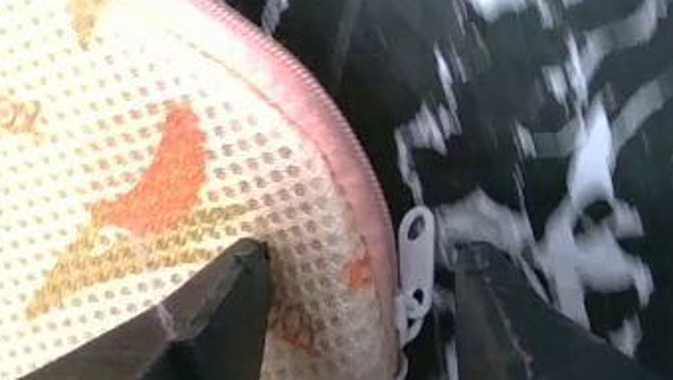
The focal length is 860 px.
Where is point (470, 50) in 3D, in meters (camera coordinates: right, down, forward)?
(0.024, -0.025, 0.150)

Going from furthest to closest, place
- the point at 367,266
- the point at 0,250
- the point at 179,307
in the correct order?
the point at 0,250, the point at 367,266, the point at 179,307

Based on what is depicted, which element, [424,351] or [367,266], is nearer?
[367,266]

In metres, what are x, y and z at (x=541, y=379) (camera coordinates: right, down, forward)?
(0.020, 0.018, 0.083)

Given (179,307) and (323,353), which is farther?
(323,353)

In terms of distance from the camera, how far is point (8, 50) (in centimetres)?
15.8

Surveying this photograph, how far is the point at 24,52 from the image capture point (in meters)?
0.157

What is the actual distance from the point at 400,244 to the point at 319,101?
0.115 feet

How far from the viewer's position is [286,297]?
151 mm

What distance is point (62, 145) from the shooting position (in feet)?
0.520

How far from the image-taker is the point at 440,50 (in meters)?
0.153

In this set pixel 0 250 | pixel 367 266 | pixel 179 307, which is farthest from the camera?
pixel 0 250

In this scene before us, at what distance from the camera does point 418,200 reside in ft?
0.532

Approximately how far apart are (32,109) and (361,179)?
2.42 inches

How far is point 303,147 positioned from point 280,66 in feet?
0.049

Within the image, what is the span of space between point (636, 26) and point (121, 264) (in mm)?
99

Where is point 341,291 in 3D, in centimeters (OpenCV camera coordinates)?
(0.1, 1.7, 14.7)

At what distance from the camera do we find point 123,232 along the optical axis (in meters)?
0.158

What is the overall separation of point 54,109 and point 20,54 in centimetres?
1.2

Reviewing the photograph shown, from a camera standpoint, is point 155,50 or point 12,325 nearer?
point 155,50

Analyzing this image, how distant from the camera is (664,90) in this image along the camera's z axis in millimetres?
135

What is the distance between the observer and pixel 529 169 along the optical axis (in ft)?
0.491
